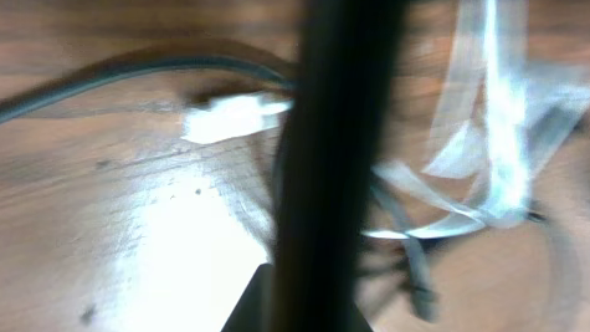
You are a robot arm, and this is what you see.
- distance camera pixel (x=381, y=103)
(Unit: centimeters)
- 17.5 centimeters
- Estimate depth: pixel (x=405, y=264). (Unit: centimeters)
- 21.0 centimeters
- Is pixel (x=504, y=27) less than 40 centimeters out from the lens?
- yes
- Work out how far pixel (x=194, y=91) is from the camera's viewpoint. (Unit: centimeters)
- 15.4 centimeters
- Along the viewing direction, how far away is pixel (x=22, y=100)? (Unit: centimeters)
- 13.8 centimeters
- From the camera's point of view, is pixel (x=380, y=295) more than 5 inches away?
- yes
